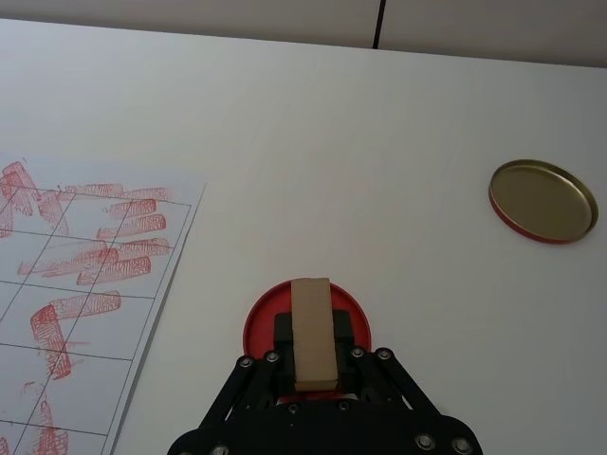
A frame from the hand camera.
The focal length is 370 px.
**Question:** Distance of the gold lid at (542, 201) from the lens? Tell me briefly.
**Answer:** Somewhere near 237 mm.

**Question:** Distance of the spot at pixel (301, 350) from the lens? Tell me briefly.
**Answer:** Somewhere near 154 mm.

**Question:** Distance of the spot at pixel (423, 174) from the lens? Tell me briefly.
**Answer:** Somewhere near 250 mm.

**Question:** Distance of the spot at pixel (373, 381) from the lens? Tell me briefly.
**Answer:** Somewhere near 140 mm.

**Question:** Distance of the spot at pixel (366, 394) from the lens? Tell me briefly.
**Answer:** Somewhere near 140 mm.

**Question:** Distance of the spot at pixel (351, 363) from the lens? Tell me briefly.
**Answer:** Somewhere near 150 mm.

